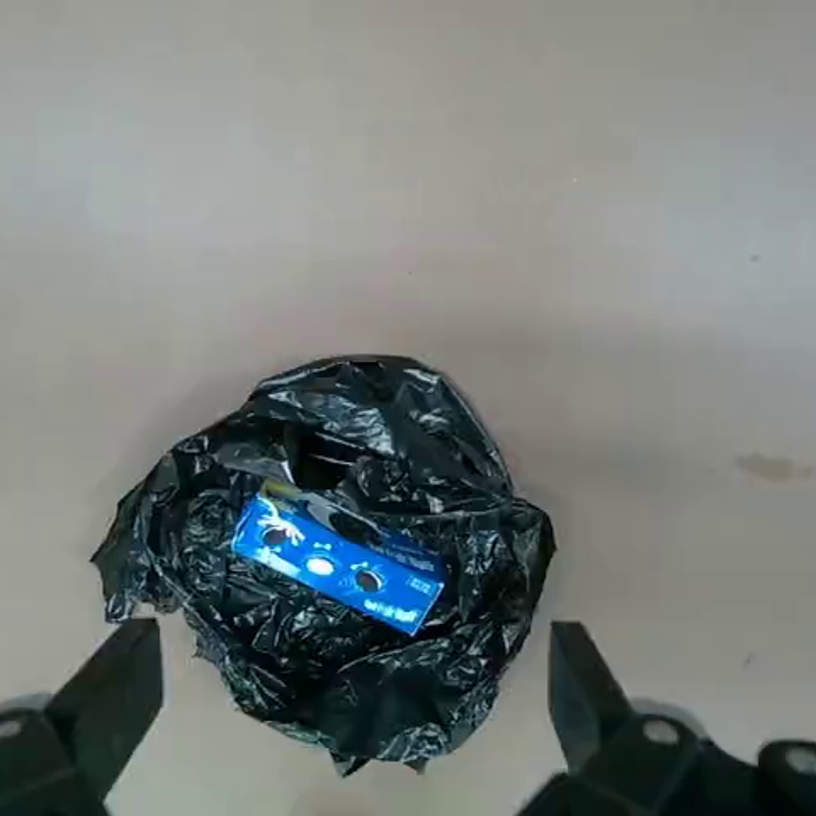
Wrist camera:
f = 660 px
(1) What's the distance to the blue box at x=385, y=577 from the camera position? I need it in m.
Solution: The camera is 0.555 meters from the blue box at x=385, y=577.
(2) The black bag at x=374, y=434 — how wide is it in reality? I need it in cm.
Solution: I'd put it at 34.0 centimeters.
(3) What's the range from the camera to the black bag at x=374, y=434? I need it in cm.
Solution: 48.8 centimeters.
